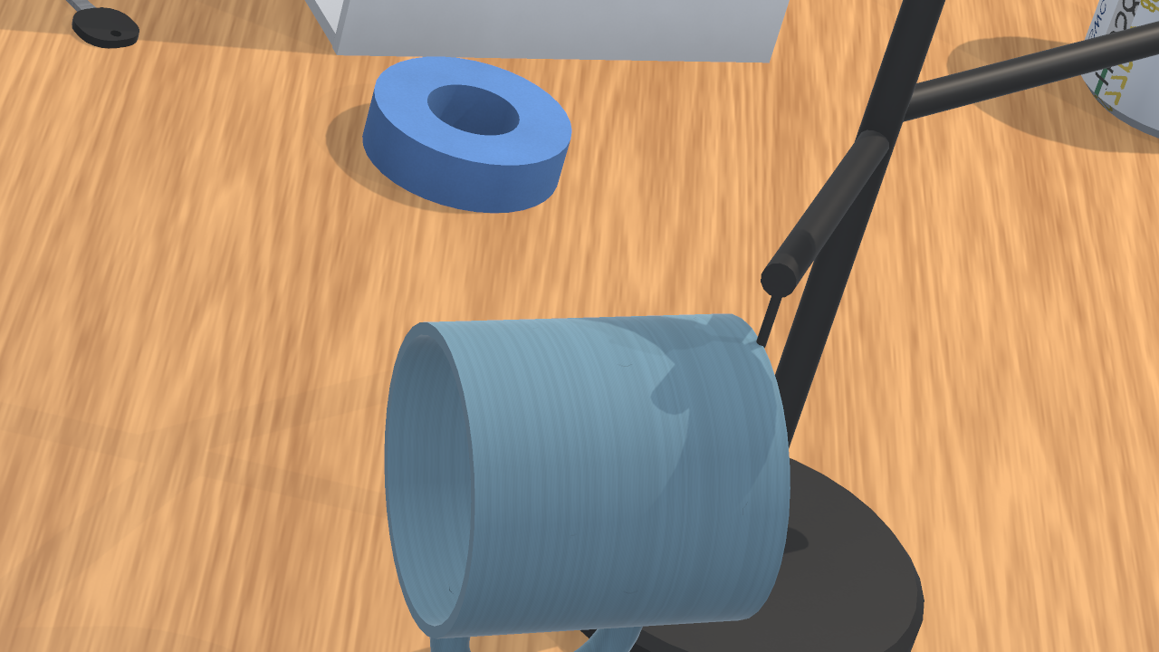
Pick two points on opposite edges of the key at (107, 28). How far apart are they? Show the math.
Physical size ≈ 2.3 cm
Edges: (74, 17), (137, 38)
Apparent size = √((137 - 74)² + (38 - 17)²) = 66 px
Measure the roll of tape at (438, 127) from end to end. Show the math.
Physical size ≈ 6.7 cm
Edges: (368, 110), (564, 159)
Apparent size = √((564 - 368)² + (159 - 110)²) = 202 px
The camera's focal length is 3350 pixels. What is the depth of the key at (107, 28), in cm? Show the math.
Depth = focal length · physical size / apparent size = 3350 · 2.3 / 66 = 116.7 cm
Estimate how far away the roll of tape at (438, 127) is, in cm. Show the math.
Depth = focal length · physical size / apparent size = 3350 · 6.7 / 202 = 111.1 cm
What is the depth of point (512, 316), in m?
1.07
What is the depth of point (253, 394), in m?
1.00
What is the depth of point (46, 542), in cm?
91.4
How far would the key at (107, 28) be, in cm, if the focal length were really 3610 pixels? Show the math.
Depth = focal length · physical size / apparent size = 3610 · 2.3 / 66 = 125.8 cm
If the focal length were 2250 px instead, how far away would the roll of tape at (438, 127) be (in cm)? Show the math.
Depth = focal length · physical size / apparent size = 2250 · 6.7 / 202 = 74.6 cm
